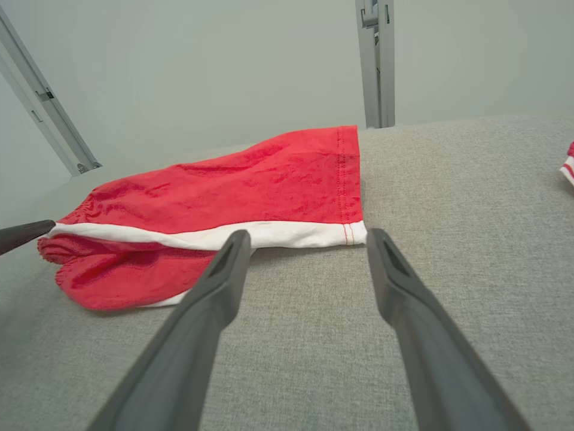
1. Please determine how far apart the garment @ (232, 185) and the point at (482, 270) are. (Unit: centimetres) Return JSON.
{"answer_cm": 20}
2. Tell me the distance between the camera and the point at (484, 263). (Unit: centimetres) Return JSON.
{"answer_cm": 20}
3. Where along the depth axis is the point at (61, 233), counting from the camera? (Unit: centimetres) Return JSON.
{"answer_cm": 27}
4. Distance of the garment @ (232, 185) from the lens? (Unit: centimetres) Return JSON.
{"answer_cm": 26}
5. Compute the depth of the point at (495, 130) in camera coordinates. (Unit: centimetres) Return JSON.
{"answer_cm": 34}
6. Which sits further from the lens, the point at (482, 270) or the point at (289, 124)? Return JSON.
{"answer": "point at (289, 124)"}
7. At what distance from the camera does the point at (286, 280) appear? (Unit: centimetres) Return JSON.
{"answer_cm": 23}
8. Looking at this photo, what's the depth of the point at (313, 176)? (Unit: centimetres) Return JSON.
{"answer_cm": 25}
